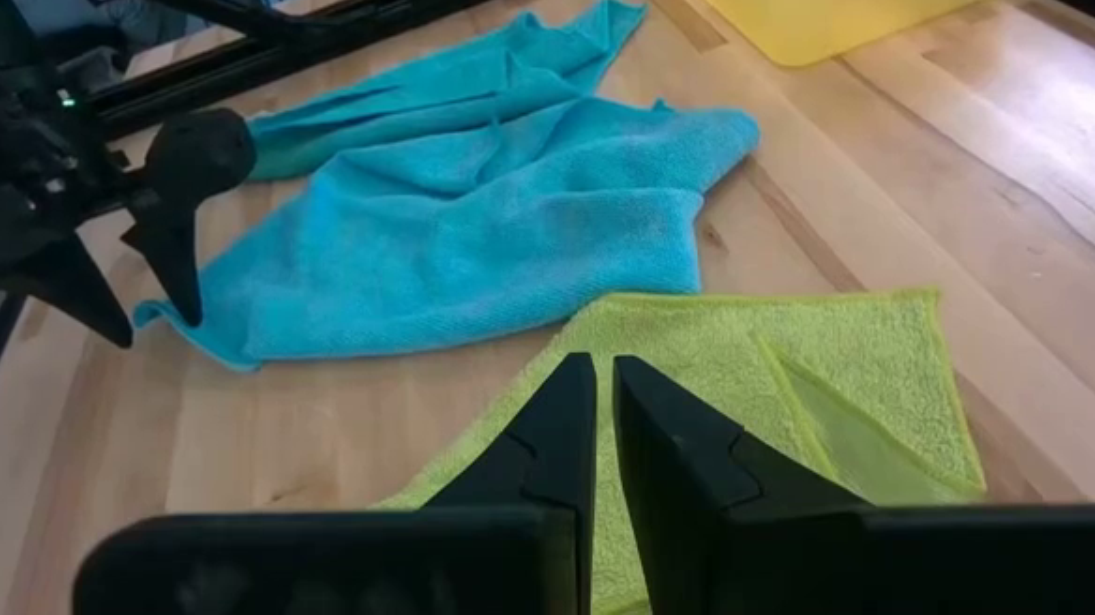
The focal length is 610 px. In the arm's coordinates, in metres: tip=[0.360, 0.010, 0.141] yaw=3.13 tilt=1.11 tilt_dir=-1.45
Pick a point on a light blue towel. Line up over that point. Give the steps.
Light blue towel: pixel (501, 199)
Where the gripper would land: (691, 596)
Gap right in the picture: about -0.078 m
Gap up in the picture: about 0.208 m
Picture right, in the arm's axes = (cos(yaw), sin(yaw)) = (cos(3.13), sin(3.13)) = (-1.000, 0.012)
Picture up, in the arm's axes = (-sin(yaw), cos(yaw)) = (-0.012, -1.000)
Move = gap right * picture right + gap up * picture up = -0.078 * (-1.000, 0.012) + 0.208 * (-0.012, -1.000) = (0.076, -0.209) m
New position = tip + move = (0.360, 0.010) + (0.076, -0.209) = (0.436, -0.199) m
Length of the move = sqrt(0.076^2 + (-0.209)^2) = 0.222 m
Already lined up (within 0.02 m)? 0.222 >= 0.02, so no
